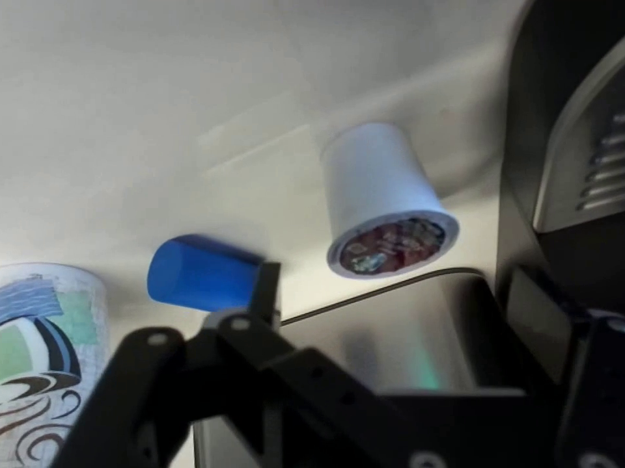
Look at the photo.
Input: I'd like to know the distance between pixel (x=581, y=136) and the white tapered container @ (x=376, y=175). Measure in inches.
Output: roughly 2.4 in
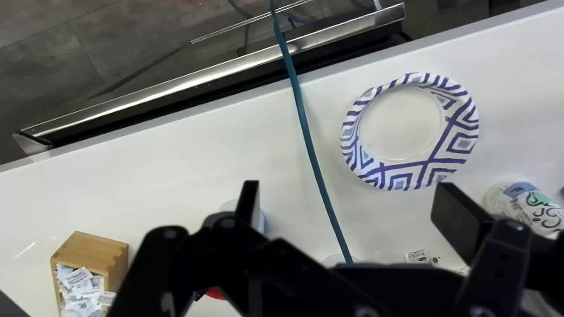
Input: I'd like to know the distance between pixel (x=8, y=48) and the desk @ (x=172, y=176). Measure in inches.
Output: roughly 49.6 in
